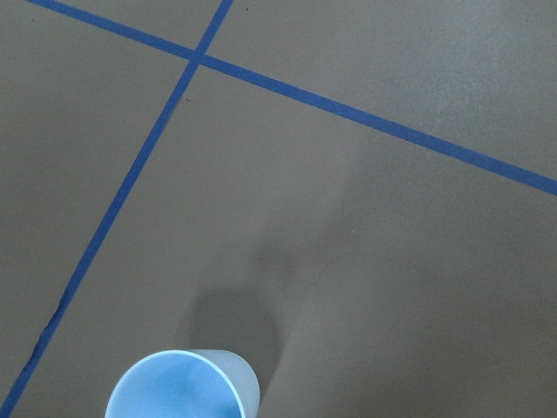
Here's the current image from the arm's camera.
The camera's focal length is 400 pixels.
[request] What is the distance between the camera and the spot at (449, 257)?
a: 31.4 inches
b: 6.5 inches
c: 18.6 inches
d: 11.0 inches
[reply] d
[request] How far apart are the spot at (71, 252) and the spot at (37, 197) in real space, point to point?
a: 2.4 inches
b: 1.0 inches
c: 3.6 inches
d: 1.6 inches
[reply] a
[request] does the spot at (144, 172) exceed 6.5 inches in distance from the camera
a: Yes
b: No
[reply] a
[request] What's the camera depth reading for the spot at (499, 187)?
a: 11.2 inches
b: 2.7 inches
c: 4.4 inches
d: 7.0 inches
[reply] a
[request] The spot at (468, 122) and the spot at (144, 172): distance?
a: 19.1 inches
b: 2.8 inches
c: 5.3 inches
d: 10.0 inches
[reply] d
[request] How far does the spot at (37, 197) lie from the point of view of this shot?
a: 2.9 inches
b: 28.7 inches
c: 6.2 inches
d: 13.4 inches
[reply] d
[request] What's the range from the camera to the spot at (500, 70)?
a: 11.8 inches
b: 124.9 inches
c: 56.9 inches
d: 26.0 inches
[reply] a
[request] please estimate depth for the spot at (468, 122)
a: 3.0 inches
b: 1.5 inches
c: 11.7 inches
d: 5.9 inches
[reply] c
